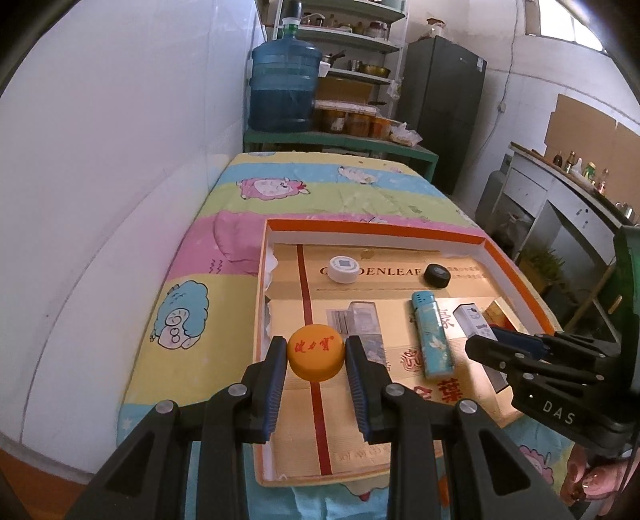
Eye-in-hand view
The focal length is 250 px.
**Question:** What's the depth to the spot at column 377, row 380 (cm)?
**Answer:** 8.4

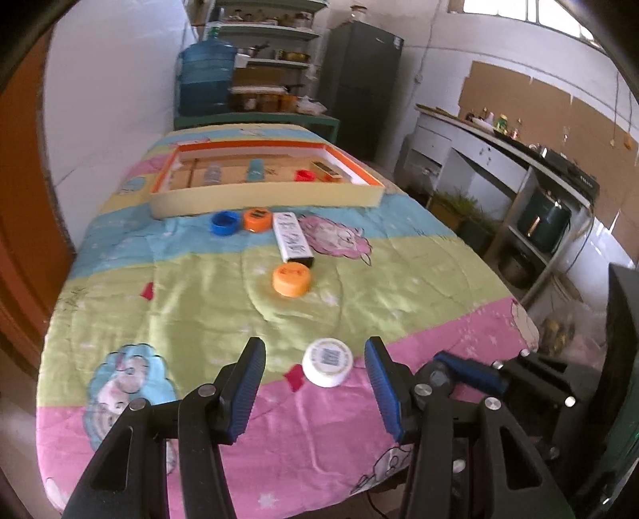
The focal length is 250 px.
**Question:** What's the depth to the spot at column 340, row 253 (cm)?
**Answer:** 23.8

